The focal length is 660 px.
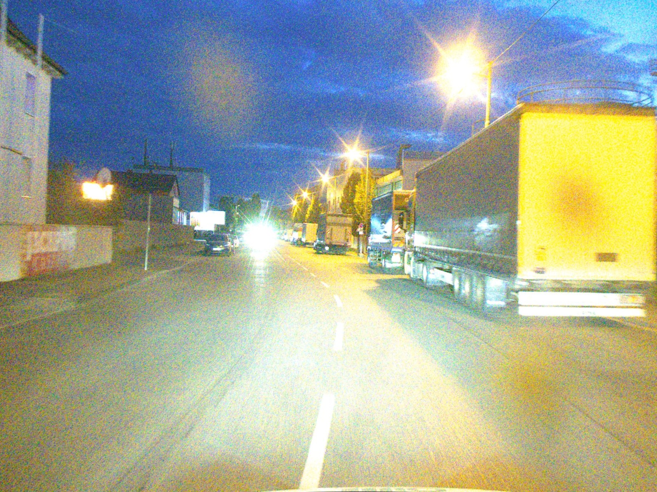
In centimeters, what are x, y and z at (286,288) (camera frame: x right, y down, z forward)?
(-130, 123, 2041)

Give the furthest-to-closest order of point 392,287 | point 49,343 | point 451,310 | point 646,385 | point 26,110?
point 26,110 → point 392,287 → point 451,310 → point 49,343 → point 646,385

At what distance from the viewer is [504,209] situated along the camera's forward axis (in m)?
13.1

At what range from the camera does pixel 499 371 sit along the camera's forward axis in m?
7.85

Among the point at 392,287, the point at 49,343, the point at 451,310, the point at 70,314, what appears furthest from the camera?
the point at 392,287

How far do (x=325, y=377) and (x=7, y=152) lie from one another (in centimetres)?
1995

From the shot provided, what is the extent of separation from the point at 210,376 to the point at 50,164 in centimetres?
2430

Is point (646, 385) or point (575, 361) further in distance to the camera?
point (575, 361)

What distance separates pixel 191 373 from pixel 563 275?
23.8 feet

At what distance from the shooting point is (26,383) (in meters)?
7.08

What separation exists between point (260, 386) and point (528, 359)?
12.2 feet

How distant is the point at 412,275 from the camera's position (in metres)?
26.3

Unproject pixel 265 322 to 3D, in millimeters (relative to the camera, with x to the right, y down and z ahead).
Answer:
(-1168, 1346, 12386)

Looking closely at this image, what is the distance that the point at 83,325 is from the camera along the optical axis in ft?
38.4

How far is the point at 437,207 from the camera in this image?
2093 centimetres

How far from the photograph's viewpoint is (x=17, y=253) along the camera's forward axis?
717 inches

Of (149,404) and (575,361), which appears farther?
(575,361)

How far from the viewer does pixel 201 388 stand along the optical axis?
269 inches

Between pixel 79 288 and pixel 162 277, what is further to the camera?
pixel 162 277

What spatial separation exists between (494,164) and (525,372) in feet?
23.1

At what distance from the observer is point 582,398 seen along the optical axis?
6548 millimetres

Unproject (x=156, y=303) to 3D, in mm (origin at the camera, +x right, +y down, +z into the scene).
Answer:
(-3995, 1275, 15625)

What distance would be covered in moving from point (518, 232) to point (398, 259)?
766 inches
